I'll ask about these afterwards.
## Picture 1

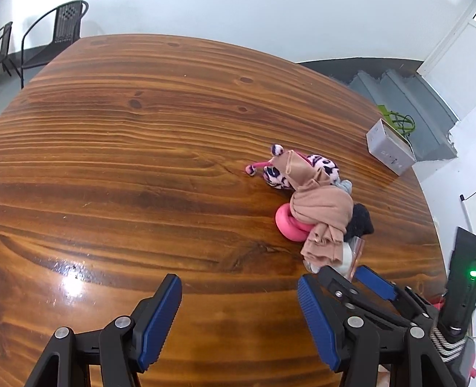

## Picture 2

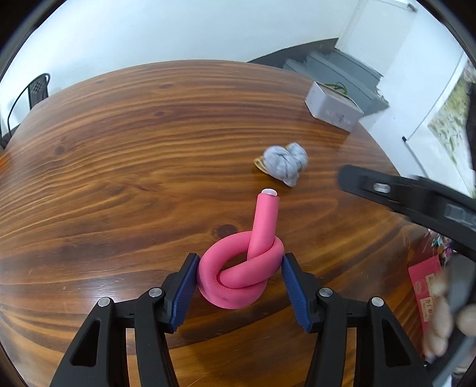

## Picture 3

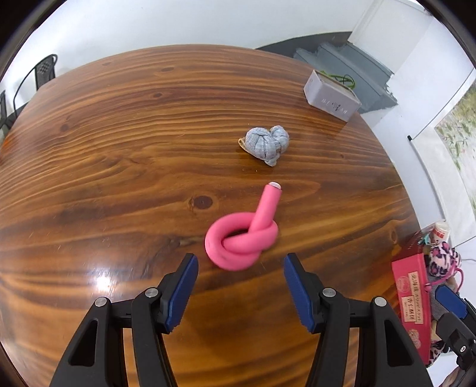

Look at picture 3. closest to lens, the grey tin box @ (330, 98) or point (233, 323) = point (233, 323)
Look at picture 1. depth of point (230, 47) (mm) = 501
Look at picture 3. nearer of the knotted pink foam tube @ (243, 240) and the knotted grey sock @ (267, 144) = knotted pink foam tube
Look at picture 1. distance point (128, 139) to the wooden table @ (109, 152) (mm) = 32
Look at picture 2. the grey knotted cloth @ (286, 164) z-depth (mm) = 170
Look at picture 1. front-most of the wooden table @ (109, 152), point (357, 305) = point (357, 305)
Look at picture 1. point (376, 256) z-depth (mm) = 275
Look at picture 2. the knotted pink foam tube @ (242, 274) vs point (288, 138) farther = point (288, 138)
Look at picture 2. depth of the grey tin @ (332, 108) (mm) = 287
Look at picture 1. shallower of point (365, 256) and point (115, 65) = point (365, 256)
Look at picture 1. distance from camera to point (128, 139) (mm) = 264
